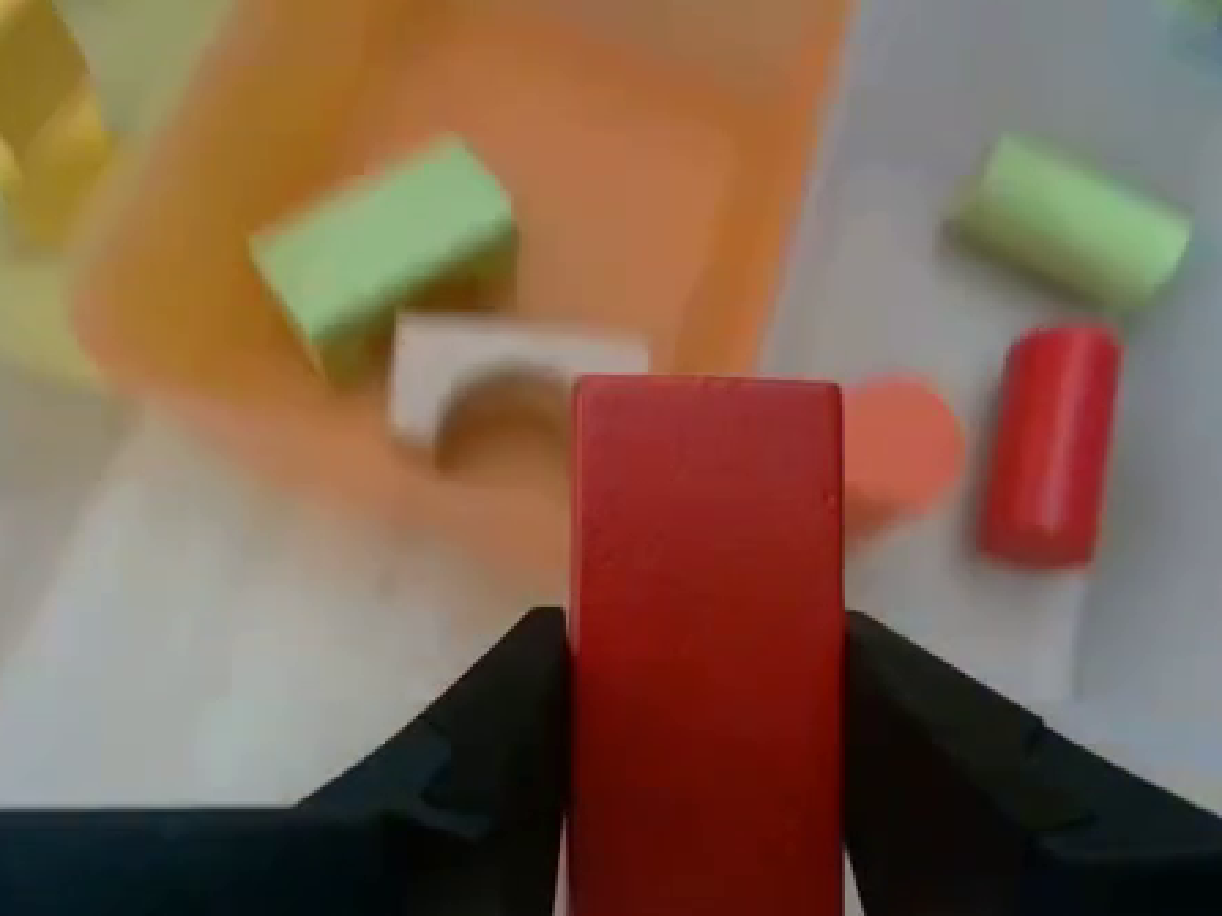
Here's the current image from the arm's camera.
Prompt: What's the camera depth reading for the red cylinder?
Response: approximately 23.4 cm

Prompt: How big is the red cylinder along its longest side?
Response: approximately 6.6 cm

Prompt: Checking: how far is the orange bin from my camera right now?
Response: approximately 27.1 cm

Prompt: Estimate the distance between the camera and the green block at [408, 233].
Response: approximately 21.4 cm

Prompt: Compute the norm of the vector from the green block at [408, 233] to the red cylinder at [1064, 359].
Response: approximately 17.4 cm

